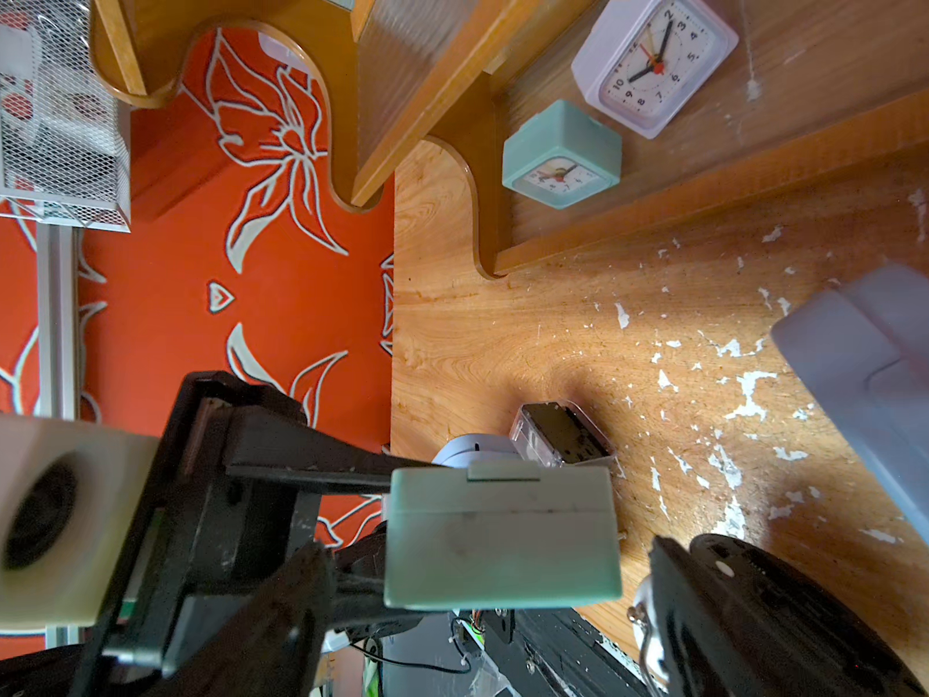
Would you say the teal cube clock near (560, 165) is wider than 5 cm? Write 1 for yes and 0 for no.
1

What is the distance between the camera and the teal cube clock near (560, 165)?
~25.0 cm

